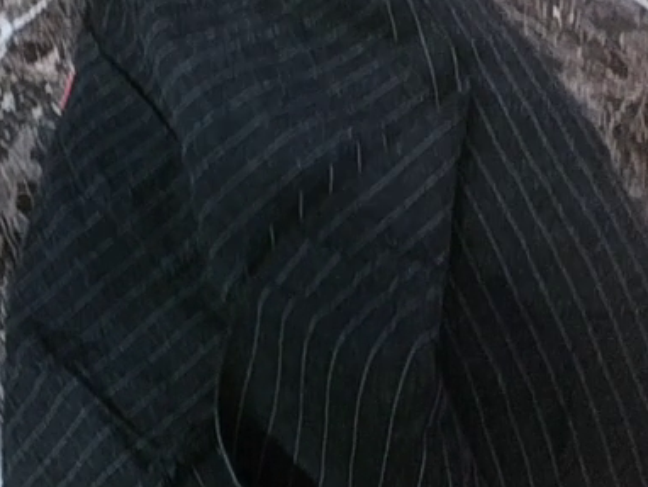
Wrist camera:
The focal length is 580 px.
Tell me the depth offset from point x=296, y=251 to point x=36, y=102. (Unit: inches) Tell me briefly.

Point x=36, y=102 sits 2.2 inches further back.

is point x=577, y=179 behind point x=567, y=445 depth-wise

Yes

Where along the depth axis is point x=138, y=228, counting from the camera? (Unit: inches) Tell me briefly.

8.9 inches or so.

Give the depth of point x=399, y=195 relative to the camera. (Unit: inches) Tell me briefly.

The depth is 8.4 inches.

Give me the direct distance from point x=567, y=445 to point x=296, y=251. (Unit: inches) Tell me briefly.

roughly 5.1 inches

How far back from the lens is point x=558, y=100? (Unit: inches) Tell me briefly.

I'd say 10.0 inches.

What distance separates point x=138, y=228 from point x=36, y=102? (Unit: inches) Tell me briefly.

Best guess: 3.9 inches.

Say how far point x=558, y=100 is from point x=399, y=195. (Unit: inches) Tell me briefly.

I get 4.2 inches.

